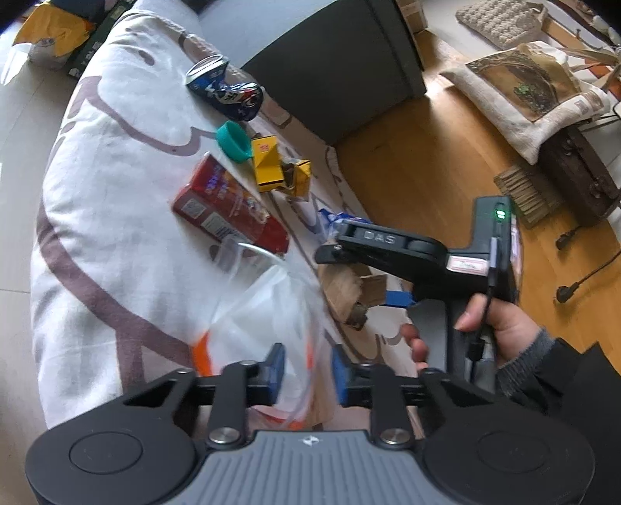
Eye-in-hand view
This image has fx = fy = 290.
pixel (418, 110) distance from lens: 59.7 cm.
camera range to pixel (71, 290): 8.7 cm.
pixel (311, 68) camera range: 44.6 cm.
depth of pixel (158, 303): 11.9 cm.
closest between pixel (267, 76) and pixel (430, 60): Pixel (267, 76).
